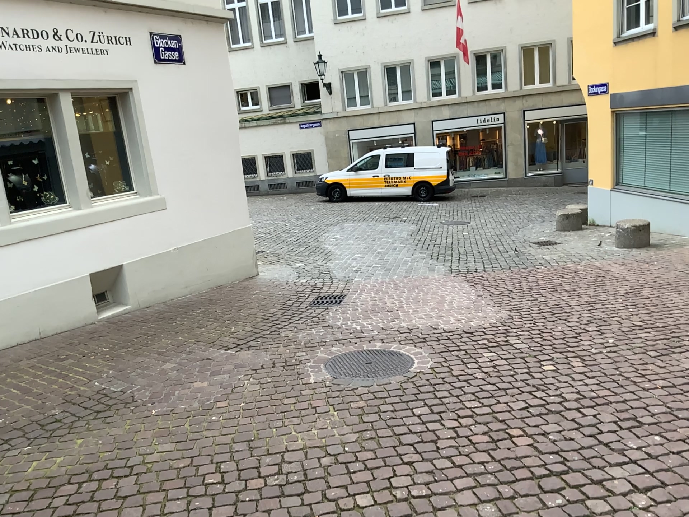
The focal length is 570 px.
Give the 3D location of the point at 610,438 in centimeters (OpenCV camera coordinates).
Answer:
(143, 94, 299)

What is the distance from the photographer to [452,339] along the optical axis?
4945 millimetres

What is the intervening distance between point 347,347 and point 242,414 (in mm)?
1437

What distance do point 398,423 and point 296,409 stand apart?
713 mm

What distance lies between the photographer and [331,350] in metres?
4.89

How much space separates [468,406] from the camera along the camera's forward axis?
355cm

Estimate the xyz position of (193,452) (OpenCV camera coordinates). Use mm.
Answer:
(-819, 1095, 3230)

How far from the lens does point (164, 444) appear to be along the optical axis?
336cm

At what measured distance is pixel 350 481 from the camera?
9.12 ft

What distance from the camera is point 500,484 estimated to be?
2650mm

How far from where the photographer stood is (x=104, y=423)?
3.75 metres

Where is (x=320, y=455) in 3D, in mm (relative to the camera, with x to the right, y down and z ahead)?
(-98, 1059, 3080)

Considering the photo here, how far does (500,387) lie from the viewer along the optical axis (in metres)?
3.81

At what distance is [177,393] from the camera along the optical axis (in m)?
4.18

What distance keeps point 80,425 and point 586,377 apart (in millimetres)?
3382

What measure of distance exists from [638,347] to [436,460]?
7.62 feet
